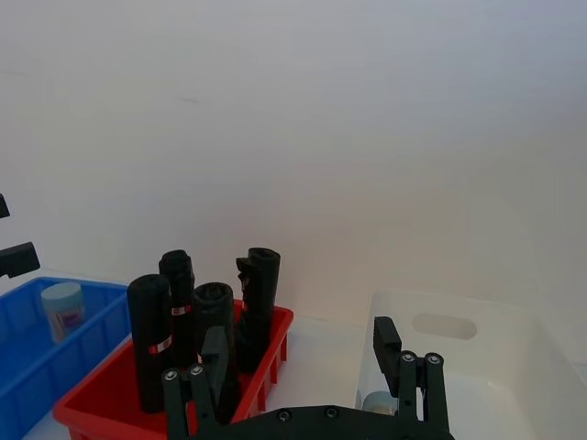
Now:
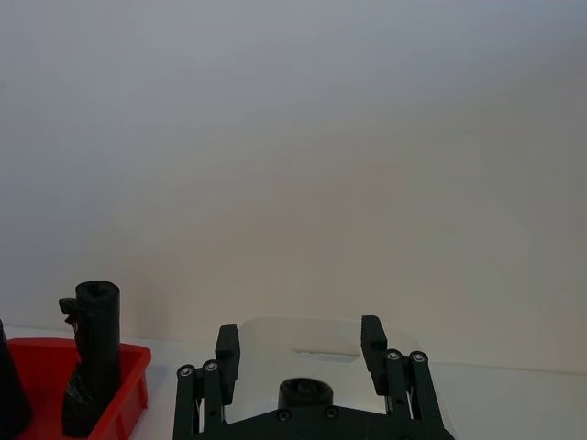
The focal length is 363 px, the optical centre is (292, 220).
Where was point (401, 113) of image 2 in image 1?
[521, 118]
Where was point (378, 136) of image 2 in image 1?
[498, 138]
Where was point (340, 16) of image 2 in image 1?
[469, 39]
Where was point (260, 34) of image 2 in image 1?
[399, 56]
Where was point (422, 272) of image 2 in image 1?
[535, 264]
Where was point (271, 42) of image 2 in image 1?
[407, 63]
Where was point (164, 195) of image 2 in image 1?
[305, 188]
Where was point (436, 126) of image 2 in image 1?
[554, 128]
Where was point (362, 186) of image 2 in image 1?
[481, 182]
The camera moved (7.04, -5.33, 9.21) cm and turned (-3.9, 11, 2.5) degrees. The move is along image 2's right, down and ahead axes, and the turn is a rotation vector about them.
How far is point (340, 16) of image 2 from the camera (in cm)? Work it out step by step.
Match in image 1: (469, 39)
Lens distortion: small
Without the rotation = (469, 39) rotated by (3.9, -11, -2.5) degrees = (386, 15)
Disparity in x = 386 − 340 = 46 px
Pixels from centre = 386 − 292 = 94 px
Depth = (focal length × move right − pixels from centre × move ahead) ÷ disparity = (363 × 7.04 − 94 × 9.21) ÷ 46 = (2555.52 − 865.74) ÷ 46 = 1689.78 ÷ 46 = 36.7 cm
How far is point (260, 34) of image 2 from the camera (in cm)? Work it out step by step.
Match in image 1: (399, 56)
Lens distortion: small
Without the rotation = (399, 56) rotated by (3.9, -11, -2.5) degrees = (321, 29)
Disparity in x = 321 − 260 = 61 px
Pixels from centre = 321 − 292 = 29 px
Depth = (focal length × move right − pixels from centre × move ahead) ÷ disparity = (363 × 7.04 − 29 × 9.21) ÷ 61 = (2555.52 − 267.09) ÷ 61 = 2288.43 ÷ 61 = 37.5 cm
